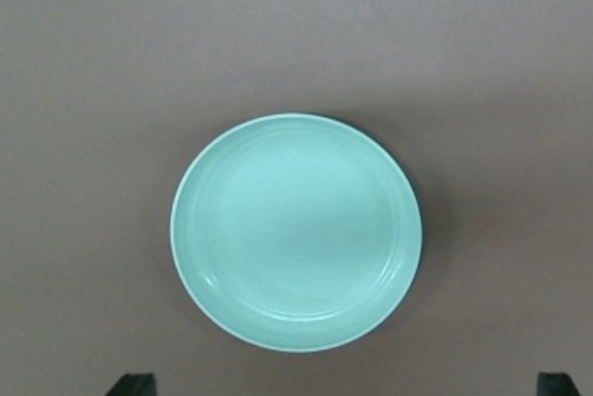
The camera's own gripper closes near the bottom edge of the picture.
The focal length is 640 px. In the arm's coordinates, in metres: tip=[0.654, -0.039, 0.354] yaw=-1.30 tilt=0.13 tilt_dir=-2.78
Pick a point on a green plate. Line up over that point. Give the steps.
Green plate: pixel (294, 216)
Spot straight below the gripper: (371, 126)
Error right in the image ~ -0.065 m
Error up in the image ~ -0.070 m
Image right, in the arm's axes = (cos(yaw), sin(yaw)) = (cos(-1.30), sin(-1.30)) = (0.267, -0.964)
Image up, in the arm's axes = (-sin(yaw), cos(yaw)) = (0.964, 0.267)
Move = error right * image right + error up * image up = -0.065 * (0.267, -0.964) + (-0.070) * (0.964, 0.267) = (-0.085, 0.044) m
Goal = tip + move = (0.654, -0.039) + (-0.085, 0.044) = (0.569, 0.005) m
Distance to move = sqrt((-0.085)**2 + 0.044**2) = 0.096 m
Lined up to begin with (within 0.02 m)? 0.096 >= 0.02, so no
